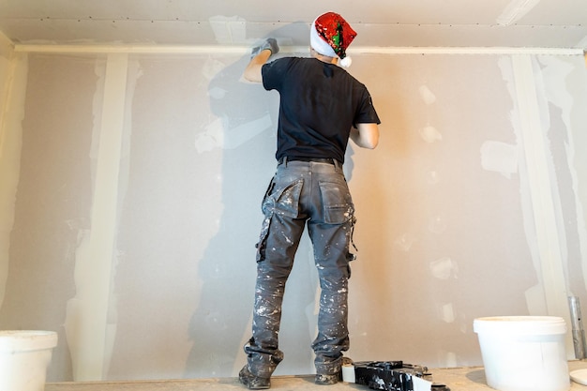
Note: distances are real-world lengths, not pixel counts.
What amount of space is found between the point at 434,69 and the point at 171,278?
193 centimetres

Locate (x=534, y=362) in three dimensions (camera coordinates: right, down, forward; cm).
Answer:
(87, 61, 151)

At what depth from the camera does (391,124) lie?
241 centimetres

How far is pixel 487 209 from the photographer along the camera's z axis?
232 centimetres

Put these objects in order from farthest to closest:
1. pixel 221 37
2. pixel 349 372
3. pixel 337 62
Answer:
pixel 221 37 → pixel 337 62 → pixel 349 372

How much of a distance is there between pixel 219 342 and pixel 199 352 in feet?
0.36

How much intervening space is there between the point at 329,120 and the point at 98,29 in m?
1.43

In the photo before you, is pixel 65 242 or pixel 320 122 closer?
pixel 320 122

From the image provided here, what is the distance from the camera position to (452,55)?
253 cm

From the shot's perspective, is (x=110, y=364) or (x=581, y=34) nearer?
(x=110, y=364)

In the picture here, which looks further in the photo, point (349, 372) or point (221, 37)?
point (221, 37)

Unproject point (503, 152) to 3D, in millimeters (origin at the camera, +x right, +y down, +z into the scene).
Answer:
(1211, -249, 2406)

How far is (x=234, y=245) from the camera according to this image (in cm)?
220

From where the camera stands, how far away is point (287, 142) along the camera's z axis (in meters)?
1.80

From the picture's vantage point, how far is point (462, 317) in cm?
218

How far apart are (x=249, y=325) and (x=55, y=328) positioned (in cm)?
95

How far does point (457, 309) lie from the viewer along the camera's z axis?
2184 mm

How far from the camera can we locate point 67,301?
2.08m

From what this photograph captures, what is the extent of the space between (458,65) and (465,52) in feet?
0.33

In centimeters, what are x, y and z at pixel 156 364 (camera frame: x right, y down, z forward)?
(-67, 82, 203)

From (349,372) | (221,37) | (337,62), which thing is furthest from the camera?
(221,37)

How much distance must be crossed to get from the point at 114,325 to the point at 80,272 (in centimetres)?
33

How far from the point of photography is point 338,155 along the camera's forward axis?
5.97ft
